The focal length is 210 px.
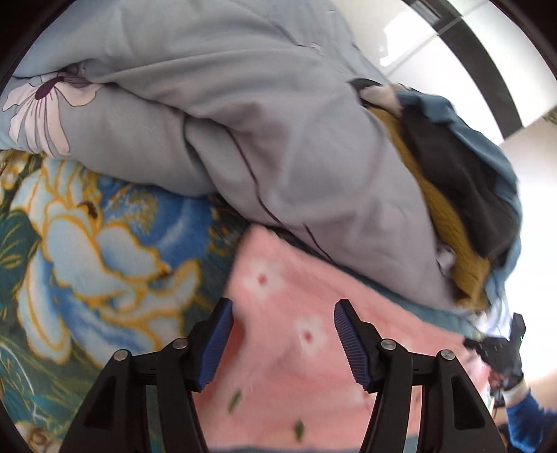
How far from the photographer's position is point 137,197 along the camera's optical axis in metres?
0.151

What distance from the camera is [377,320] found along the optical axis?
8.62 inches

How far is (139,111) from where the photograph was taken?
4.45 inches

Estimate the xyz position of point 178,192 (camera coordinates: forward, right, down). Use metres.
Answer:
(0.170, -0.091, -0.045)

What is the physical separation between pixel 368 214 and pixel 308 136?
9.1cm

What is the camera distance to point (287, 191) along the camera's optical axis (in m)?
0.170

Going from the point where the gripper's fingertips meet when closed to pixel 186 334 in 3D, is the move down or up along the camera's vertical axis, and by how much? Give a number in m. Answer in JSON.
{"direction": "down", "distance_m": 0.033}

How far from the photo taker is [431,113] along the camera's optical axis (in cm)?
24.8

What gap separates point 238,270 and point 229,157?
8.8 centimetres

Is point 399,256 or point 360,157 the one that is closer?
point 360,157

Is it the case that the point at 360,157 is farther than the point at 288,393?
Yes

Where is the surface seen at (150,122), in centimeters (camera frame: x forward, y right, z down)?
(12.0, -9.9, -9.2)

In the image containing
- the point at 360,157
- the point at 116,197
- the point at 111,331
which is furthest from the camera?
the point at 360,157

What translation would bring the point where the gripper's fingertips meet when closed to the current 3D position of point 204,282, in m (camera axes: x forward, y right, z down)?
(0.031, -0.061, -0.004)

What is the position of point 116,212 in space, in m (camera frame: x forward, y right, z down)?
(0.138, -0.137, -0.026)

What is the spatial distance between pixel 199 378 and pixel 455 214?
0.352 meters

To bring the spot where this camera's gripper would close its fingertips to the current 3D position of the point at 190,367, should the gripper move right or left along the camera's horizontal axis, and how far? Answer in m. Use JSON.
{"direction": "left", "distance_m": 0.034}

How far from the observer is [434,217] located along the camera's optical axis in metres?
0.255

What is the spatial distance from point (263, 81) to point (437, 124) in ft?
1.040

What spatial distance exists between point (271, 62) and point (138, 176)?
143 millimetres

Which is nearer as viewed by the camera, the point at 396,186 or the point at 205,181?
the point at 205,181

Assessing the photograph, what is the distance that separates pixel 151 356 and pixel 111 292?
3.59 inches

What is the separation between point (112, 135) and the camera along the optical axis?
11.2 cm

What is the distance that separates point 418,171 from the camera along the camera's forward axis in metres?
0.263

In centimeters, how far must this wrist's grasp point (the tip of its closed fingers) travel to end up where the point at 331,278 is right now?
7.9

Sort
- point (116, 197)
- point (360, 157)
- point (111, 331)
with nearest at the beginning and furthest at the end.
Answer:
point (111, 331), point (116, 197), point (360, 157)

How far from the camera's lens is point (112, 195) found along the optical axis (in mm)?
139
